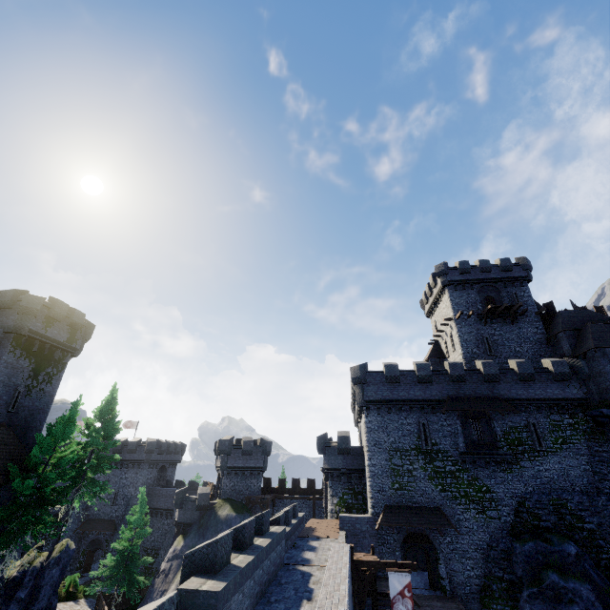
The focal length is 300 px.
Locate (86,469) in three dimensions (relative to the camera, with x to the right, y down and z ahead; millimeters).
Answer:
(-19465, 14630, 27141)

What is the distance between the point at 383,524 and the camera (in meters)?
24.4

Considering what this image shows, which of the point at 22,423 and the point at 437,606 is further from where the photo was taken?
the point at 22,423

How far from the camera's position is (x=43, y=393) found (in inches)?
1137

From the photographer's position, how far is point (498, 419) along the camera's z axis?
27.4 m

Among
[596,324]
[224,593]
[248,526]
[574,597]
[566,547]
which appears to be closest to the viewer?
[224,593]

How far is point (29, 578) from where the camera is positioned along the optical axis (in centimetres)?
2205

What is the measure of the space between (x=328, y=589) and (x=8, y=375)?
30478mm

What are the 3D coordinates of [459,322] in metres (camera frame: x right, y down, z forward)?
(19.12, 2.18, 37.66)

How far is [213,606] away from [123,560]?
108 ft

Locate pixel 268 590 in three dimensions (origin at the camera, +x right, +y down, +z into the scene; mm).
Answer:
(-1606, 12496, 13352)

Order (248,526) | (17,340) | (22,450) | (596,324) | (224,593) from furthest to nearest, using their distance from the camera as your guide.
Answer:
(596,324) → (17,340) → (22,450) → (248,526) → (224,593)

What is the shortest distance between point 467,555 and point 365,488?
9610 millimetres

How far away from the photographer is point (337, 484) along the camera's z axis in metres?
31.8

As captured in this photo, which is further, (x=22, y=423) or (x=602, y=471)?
(x=22, y=423)

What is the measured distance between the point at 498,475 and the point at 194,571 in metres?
25.8

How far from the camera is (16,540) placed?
21.5 m

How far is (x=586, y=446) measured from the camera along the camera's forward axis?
2564 centimetres

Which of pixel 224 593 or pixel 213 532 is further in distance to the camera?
pixel 213 532

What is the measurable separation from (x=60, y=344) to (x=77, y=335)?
2036mm

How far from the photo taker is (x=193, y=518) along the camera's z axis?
3572cm

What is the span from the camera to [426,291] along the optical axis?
46.1 metres

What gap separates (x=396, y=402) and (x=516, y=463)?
1057 centimetres
